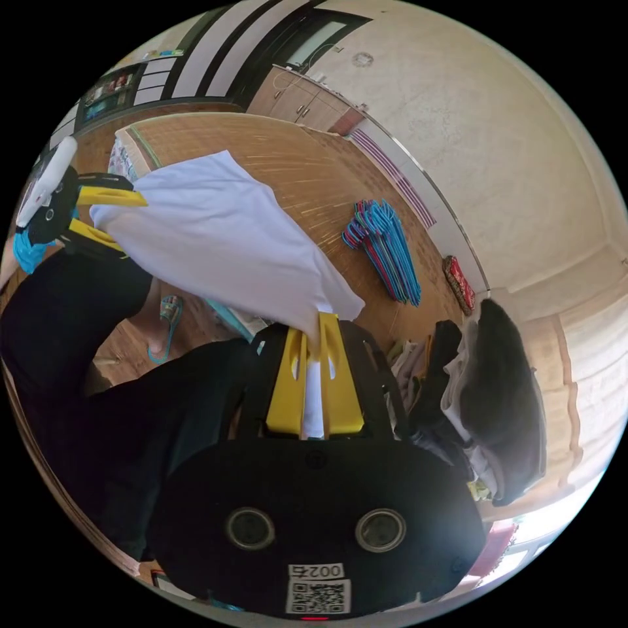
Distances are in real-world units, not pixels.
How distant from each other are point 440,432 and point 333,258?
51.1 centimetres

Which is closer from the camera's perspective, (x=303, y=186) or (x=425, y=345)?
(x=425, y=345)

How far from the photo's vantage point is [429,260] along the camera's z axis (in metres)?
1.32

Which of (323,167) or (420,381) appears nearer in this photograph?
(420,381)

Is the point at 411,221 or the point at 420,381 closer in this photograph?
the point at 420,381

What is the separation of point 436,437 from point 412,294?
442mm

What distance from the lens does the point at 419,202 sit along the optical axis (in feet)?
5.08

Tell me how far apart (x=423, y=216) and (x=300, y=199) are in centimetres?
178.0

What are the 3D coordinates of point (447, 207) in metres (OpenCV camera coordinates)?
(1.374, -1.163, 1.415)

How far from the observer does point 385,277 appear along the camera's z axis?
661 mm

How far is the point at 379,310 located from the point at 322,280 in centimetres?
28.1

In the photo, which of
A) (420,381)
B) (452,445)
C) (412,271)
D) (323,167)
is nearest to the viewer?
(452,445)

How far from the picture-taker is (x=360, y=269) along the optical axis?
2.023 feet

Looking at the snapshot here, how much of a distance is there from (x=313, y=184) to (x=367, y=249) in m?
0.34

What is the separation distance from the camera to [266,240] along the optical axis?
36.7cm

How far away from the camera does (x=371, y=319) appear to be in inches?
22.42

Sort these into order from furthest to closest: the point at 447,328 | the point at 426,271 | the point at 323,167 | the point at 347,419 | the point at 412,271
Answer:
the point at 426,271, the point at 323,167, the point at 412,271, the point at 447,328, the point at 347,419

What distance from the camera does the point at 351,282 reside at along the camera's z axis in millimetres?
559

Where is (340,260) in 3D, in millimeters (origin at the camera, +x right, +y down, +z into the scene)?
(78, -184, 557)

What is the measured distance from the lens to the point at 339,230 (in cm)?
61.3

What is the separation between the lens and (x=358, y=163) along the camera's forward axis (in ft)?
3.83

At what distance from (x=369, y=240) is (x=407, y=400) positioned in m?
0.54

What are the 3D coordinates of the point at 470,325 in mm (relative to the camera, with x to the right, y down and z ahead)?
(397, 17, 371)
